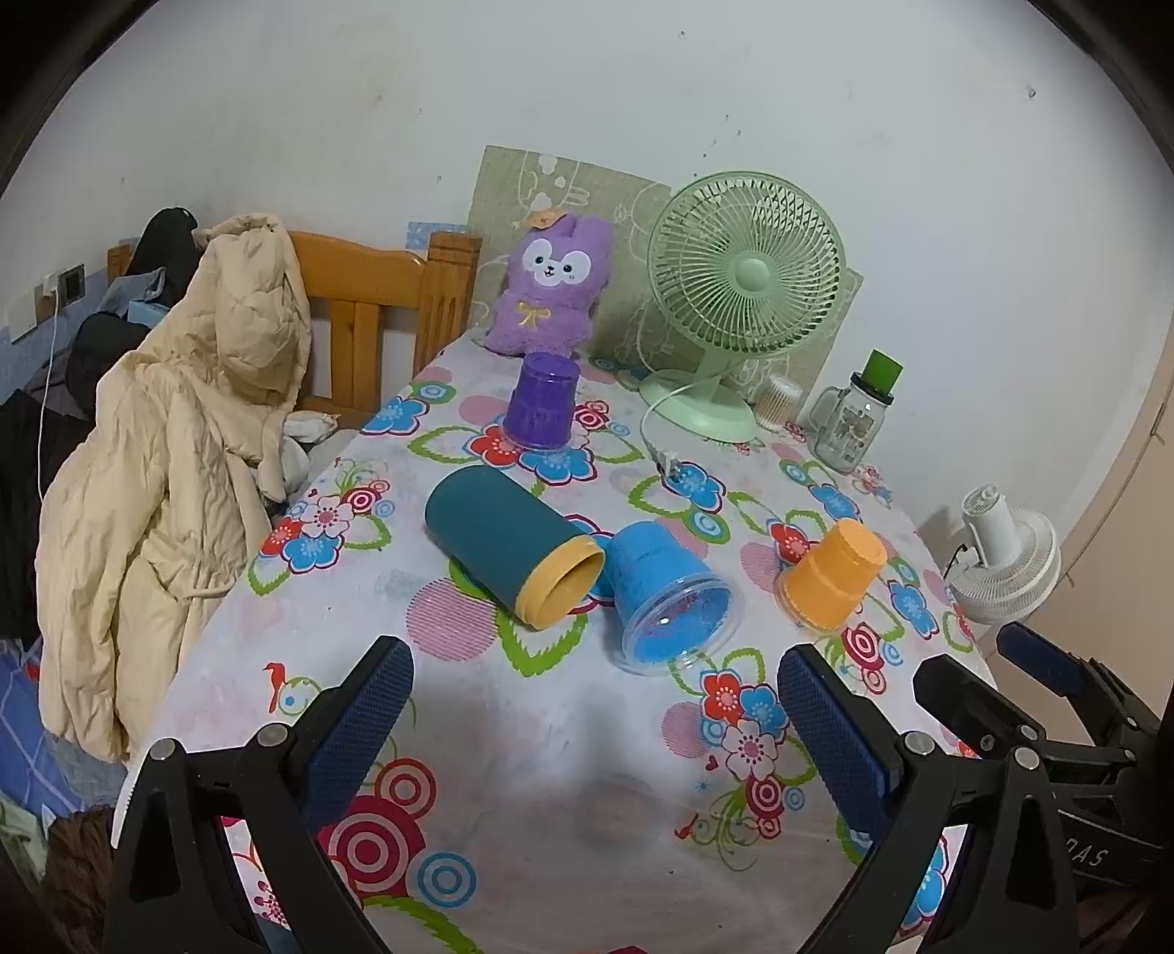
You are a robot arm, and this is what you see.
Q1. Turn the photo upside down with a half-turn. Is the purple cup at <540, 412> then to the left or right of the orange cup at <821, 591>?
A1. right

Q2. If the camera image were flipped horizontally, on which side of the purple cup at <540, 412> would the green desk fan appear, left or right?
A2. left

